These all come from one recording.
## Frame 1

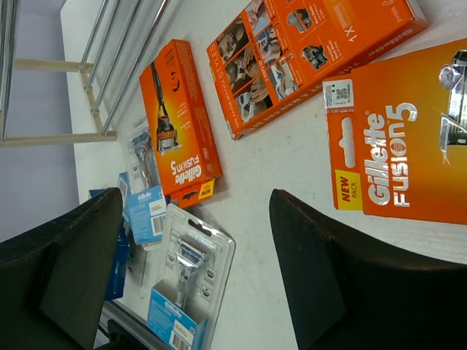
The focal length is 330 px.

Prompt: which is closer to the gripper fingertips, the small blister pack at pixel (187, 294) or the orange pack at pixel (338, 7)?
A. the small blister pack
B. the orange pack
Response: B.

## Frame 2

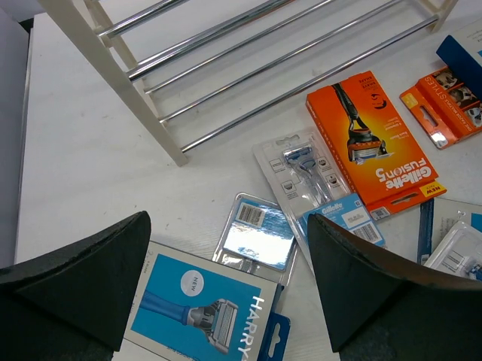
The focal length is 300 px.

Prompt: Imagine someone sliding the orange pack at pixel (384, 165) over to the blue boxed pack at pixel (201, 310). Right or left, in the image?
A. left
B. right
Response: A.

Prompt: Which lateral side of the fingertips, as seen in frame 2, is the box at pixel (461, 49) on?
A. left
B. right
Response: B.

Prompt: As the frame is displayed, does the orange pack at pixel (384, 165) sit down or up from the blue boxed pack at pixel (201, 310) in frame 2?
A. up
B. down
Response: A.

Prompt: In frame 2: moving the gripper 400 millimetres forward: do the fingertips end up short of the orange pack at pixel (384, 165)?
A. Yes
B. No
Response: B.

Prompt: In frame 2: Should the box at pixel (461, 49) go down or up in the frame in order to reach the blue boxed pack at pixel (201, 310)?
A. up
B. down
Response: B.

